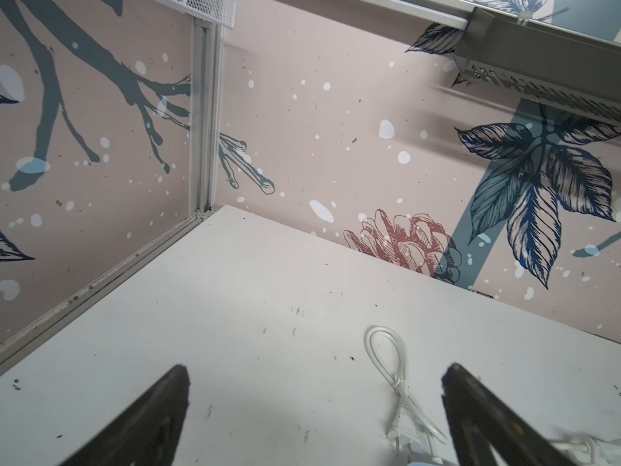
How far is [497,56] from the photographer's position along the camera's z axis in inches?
11.49

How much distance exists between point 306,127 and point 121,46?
299 mm

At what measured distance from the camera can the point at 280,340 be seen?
0.345 meters

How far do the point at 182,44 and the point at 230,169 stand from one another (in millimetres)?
225

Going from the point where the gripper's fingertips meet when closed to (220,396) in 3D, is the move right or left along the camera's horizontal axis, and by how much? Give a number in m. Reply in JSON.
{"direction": "left", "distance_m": 0.094}

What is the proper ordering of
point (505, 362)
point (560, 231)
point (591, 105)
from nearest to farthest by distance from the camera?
1. point (591, 105)
2. point (505, 362)
3. point (560, 231)

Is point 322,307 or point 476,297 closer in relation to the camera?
point 322,307

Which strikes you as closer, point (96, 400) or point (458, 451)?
point (458, 451)

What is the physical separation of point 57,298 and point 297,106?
0.467 metres

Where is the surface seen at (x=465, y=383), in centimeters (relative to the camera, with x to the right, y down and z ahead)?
(4.8, 4.4, 8.2)

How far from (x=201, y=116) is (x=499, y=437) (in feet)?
1.892

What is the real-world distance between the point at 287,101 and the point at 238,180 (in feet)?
0.642

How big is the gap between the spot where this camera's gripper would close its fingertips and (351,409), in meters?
0.247

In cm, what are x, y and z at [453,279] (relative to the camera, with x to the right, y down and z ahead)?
(32.0, 9.6, 58.5)

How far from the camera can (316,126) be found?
0.513 meters

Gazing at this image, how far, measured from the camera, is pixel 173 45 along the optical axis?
16.39 inches

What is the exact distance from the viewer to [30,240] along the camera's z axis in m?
0.307

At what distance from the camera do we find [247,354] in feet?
1.051

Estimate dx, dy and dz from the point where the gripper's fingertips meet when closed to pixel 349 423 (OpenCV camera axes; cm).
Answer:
(4.2, 14.2, 18.9)

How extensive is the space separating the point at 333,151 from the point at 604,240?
0.546m

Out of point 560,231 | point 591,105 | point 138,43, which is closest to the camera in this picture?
point 591,105

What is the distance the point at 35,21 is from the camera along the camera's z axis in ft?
0.831

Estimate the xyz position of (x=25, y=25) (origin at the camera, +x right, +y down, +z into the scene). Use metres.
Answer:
(-0.270, -0.184, 0.247)

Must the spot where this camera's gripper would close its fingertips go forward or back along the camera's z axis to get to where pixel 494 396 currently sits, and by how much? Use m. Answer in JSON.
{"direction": "back", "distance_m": 0.019}

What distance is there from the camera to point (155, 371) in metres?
0.280

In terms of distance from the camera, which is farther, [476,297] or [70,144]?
[476,297]

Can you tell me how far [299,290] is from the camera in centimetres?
43.2
